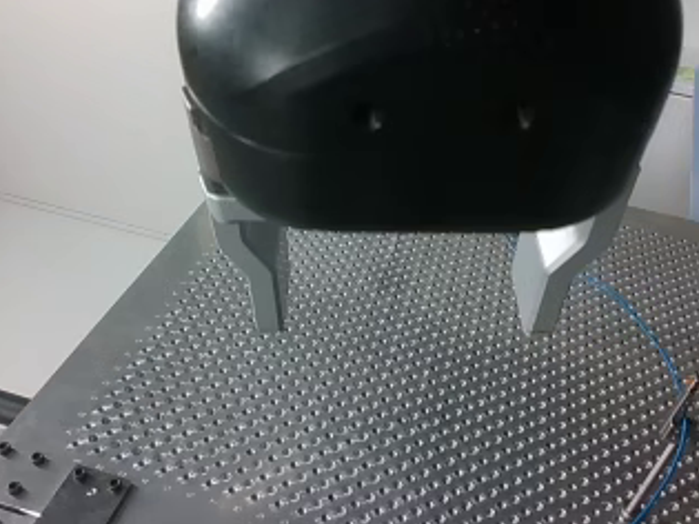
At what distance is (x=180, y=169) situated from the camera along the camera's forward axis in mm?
1752

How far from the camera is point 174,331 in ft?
2.269

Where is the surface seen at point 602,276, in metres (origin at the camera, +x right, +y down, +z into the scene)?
(0.324, 0.019, 0.863)

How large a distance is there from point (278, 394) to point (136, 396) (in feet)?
0.426

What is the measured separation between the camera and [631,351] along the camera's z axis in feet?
2.465

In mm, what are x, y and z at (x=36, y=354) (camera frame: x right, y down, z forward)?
(-718, 212, 1557)

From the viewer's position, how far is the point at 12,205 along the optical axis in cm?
199.7

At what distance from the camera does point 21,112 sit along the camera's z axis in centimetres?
177.7

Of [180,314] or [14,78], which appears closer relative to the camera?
[180,314]

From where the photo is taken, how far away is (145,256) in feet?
6.170

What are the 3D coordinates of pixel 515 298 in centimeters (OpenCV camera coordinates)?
(19.9, 4.4, 80.4)

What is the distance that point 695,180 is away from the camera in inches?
50.41

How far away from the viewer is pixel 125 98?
65.65 inches

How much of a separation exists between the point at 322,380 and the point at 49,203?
1557mm

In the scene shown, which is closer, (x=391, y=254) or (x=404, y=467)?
(x=404, y=467)

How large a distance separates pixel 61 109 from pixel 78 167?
16.5 cm

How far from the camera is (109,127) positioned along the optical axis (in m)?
1.733

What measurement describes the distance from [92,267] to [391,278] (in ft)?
4.095

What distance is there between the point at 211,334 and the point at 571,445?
371 mm

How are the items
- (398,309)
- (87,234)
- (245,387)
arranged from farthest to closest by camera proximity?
(87,234), (398,309), (245,387)

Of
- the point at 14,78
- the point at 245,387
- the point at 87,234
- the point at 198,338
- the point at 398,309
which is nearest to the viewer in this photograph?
the point at 245,387

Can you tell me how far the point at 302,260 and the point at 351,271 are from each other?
6.1cm
